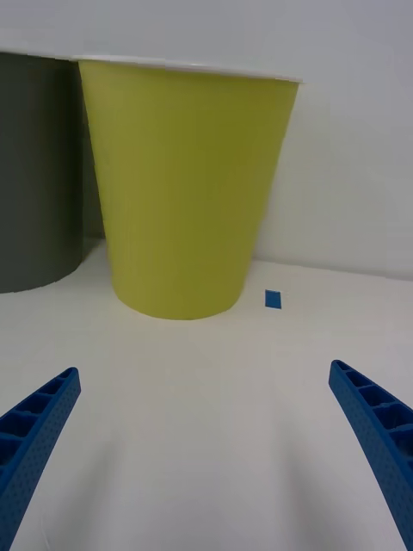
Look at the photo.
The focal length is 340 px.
Q: Give me the range from the camera to point x=135, y=110.
A: 24.5 cm
Q: Relative to the camera, is point x=62, y=240 farther off than point x=110, y=163? (yes/no)
A: Yes
Q: Check if point x=200, y=13 is closer to camera than point x=319, y=388. (yes/no)
A: No
Q: Point x=232, y=115 is less than 10 cm from camera, true? (yes/no)
A: No
Q: Let me know the depth of point x=292, y=128.
A: 41.7 cm
